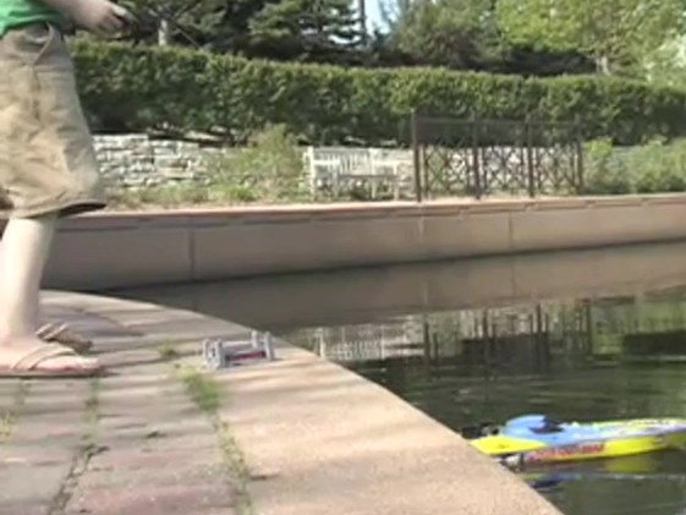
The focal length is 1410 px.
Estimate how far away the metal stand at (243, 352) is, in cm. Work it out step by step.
Edge pixels: (202, 354), (273, 343)
Physical size ≈ 23.9 cm
Size in pixels = √((273 − 202)² + (354 − 343)²) = 72 px
Depth = focal length × physical size ÷ size in pixels = 1410 × 23.9 ÷ 72 = 468.0 cm
